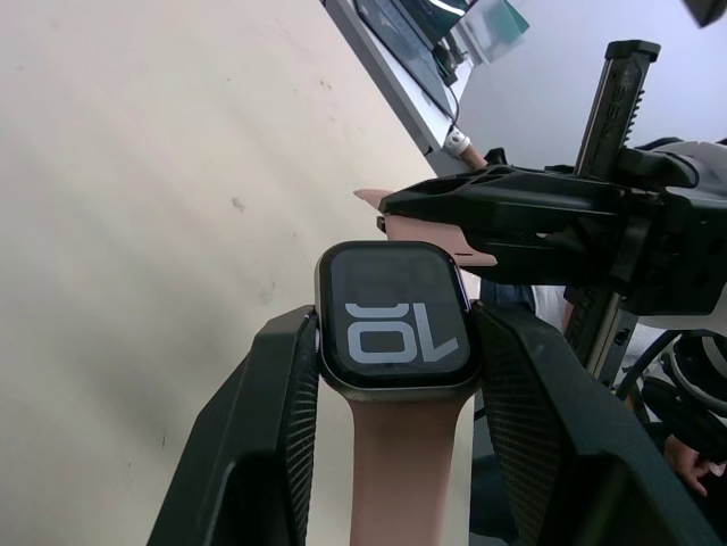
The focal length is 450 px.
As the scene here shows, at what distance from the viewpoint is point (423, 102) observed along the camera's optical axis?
847mm

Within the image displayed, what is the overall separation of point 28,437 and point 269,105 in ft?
0.787

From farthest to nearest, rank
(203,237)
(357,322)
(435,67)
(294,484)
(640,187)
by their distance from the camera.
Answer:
(435,67) → (203,237) → (640,187) → (357,322) → (294,484)

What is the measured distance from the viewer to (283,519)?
2.50 inches

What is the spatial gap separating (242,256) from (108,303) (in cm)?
7.1

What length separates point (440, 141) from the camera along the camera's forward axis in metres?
0.838

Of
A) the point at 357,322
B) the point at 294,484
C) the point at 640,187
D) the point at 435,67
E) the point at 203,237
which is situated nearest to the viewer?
the point at 294,484

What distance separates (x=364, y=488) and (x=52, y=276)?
0.396 ft

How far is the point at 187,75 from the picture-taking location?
0.246 metres

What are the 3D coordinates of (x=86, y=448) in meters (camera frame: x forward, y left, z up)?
(0.131, 0.082, -0.052)

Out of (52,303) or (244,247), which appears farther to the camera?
(244,247)

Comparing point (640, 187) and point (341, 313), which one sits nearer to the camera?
point (341, 313)

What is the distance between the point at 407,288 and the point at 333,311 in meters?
0.018

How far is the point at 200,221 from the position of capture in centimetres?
20.5

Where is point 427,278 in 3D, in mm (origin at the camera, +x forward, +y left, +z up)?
(105, -15, -1)

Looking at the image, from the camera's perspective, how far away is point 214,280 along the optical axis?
0.195m

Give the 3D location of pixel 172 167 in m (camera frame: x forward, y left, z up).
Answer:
(0.206, 0.089, 0.048)

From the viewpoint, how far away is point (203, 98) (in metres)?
0.248

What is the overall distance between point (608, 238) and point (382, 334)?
0.275 ft

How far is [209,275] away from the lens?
0.637 ft

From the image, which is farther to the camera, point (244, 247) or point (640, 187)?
point (244, 247)

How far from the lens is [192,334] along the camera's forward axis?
17.3 cm
